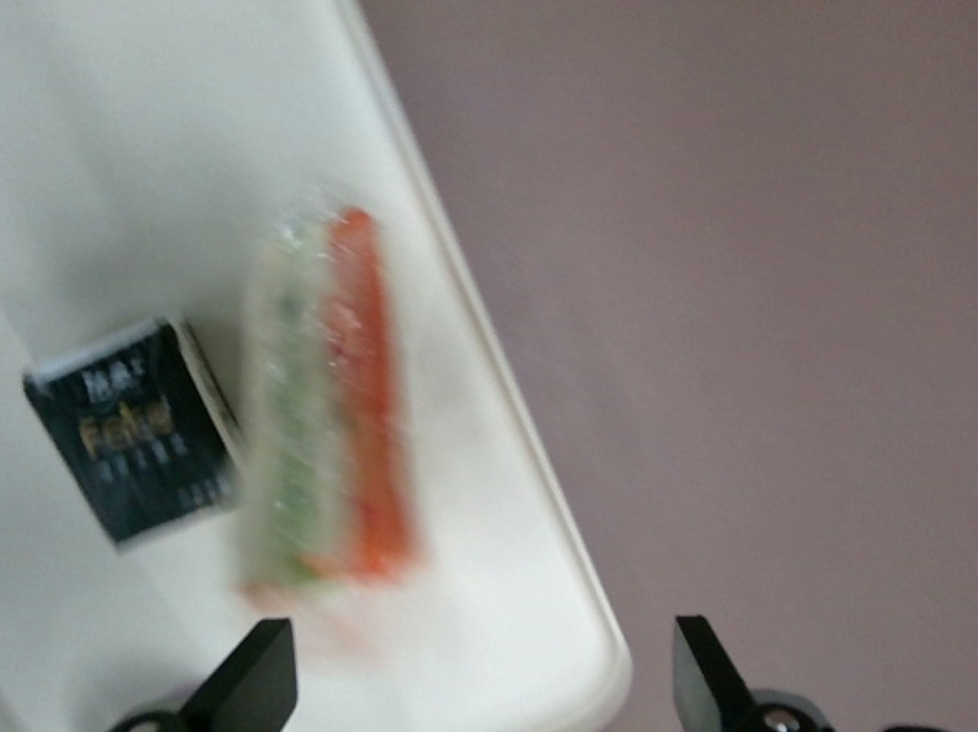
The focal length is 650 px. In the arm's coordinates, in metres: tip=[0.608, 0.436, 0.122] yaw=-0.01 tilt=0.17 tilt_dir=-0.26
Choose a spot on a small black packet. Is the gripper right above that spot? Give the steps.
Small black packet: at (131, 432)
Spot straight below the gripper: (460, 474)
Error right in the picture: about -0.118 m
Error up in the picture: about 0.033 m
Picture right, in the arm's axes = (cos(yaw), sin(yaw)) = (cos(-0.01), sin(-0.01)) = (1.000, -0.010)
Picture up, in the arm's axes = (-sin(yaw), cos(yaw)) = (0.010, 1.000)
Move = error right * picture right + error up * picture up = -0.118 * (1.000, -0.010) + 0.033 * (0.010, 1.000) = (-0.118, 0.034) m
New position = tip + move = (0.608, 0.436) + (-0.118, 0.034) = (0.490, 0.470) m
Length of the move = sqrt((-0.118)^2 + 0.034^2) = 0.123 m
Lined up (within 0.02 m)? 0.123 >= 0.02, so no
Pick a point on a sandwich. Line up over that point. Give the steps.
Sandwich: at (331, 403)
Spot straight below the gripper: (460, 474)
Error right in the picture: about -0.045 m
Error up in the picture: about 0.042 m
Picture right, in the arm's axes = (cos(yaw), sin(yaw)) = (cos(-0.01), sin(-0.01)) = (1.000, -0.010)
Picture up, in the arm's axes = (-sin(yaw), cos(yaw)) = (0.010, 1.000)
Move = error right * picture right + error up * picture up = -0.045 * (1.000, -0.010) + 0.042 * (0.010, 1.000) = (-0.045, 0.042) m
New position = tip + move = (0.608, 0.436) + (-0.045, 0.042) = (0.563, 0.478) m
Length of the move = sqrt((-0.045)^2 + 0.042^2) = 0.062 m
Lined up before the move (within 0.02 m)? 0.062 >= 0.02, so no
